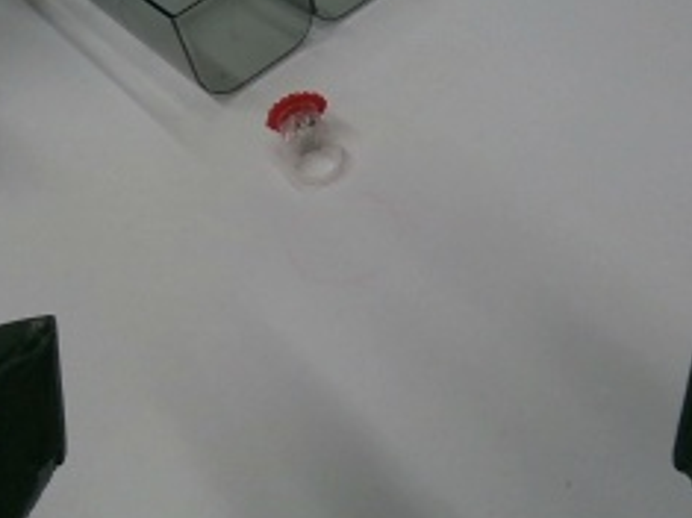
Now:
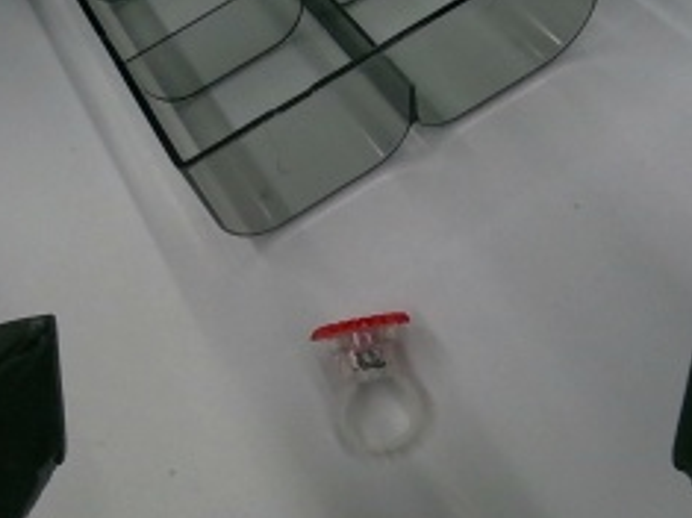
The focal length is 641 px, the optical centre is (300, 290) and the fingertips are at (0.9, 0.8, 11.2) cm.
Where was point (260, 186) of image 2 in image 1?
[221, 48]
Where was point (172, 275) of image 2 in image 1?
[167, 130]
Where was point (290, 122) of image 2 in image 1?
out of view
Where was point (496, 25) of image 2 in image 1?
out of view
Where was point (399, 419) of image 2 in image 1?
[329, 165]
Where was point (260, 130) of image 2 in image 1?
[217, 0]
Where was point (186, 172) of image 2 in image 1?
[176, 23]
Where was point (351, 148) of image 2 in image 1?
[276, 29]
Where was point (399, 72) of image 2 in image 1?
out of view
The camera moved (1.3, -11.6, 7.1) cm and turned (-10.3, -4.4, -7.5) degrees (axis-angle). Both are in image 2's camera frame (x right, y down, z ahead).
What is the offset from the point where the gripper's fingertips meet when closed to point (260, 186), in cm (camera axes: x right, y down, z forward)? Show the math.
Same point in image 1: (221, 48)
Lens distortion: small
Without the rotation = (221, 48) rotated by (10.3, 4.4, 7.5) degrees = (309, -99)
Shift in y = -99 - 186 = -285 px
Pixels from centre = -99 - 290 = -389 px
Depth = (focal length · move down - pixels from centre · move ahead) / shift = (641 · (-11.6) - (-389) · 7.1) / (-285) = (-7435.6 - (-2761.9)) / (-285) = -4673.7 / (-285) = 16.4 cm
Right of the camera = (x - centre x) · depth / focal length = (260 - 300) · 16.4 / 641 = -1.0 cm
Down from the camera = (y - centre y) · depth / focal length = (186 - 290) · 16.4 / 641 = -2.7 cm
Offset = (right, down, depth) - fingertips = (-1.0, -2.7, 16.4) - (0.9, 0.8, 11.2) = (-1.9, -3.5, 5.2) cm
Between the fingers? no
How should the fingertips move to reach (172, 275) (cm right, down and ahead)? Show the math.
Same point in image 1: (167, 130)
Lens distortion: small
Without the rotation = (167, 130) rotated by (10.3, 4.4, 7.5) degrees = (241, -11)
Shift in y = -11 - 275 = -286 px
Pixels from centre = -11 - 290 = -301 px
Depth = (focal length · move down - pixels from centre · move ahead) / shift = (641 · (-11.6) - (-301) · 7.1) / (-286) = (-7435.6 - (-2137.1)) / (-286) = -5298.5 / (-286) = 18.5 cm
Right of the camera = (x - centre x) · depth / focal length = (172 - 300) · 18.5 / 641 = -3.7 cm
Down from the camera = (y - centre y) · depth / focal length = (275 - 290) · 18.5 / 641 = -0.4 cm
Offset = (right, down, depth) - fingertips = (-3.7, -0.4, 18.5) - (0.9, 0.8, 11.2) = (-4.6, -1.2, 7.3) cm
Between the fingers? no
